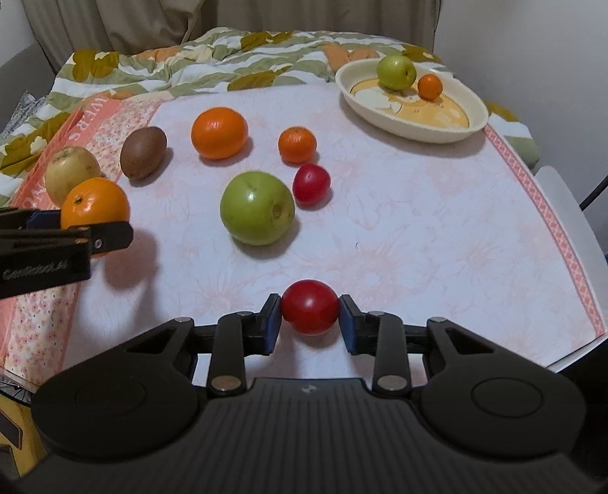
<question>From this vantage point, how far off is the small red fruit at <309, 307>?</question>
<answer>13.1 centimeters</answer>
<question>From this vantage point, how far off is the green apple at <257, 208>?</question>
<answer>18.1 centimeters</answer>
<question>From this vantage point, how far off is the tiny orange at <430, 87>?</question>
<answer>32.4 centimeters</answer>
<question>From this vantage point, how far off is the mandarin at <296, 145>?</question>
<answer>24.9 centimeters</answer>
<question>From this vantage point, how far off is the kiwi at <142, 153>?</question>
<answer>24.0 centimeters</answer>
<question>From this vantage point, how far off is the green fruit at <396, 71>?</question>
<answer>31.9 centimeters</answer>
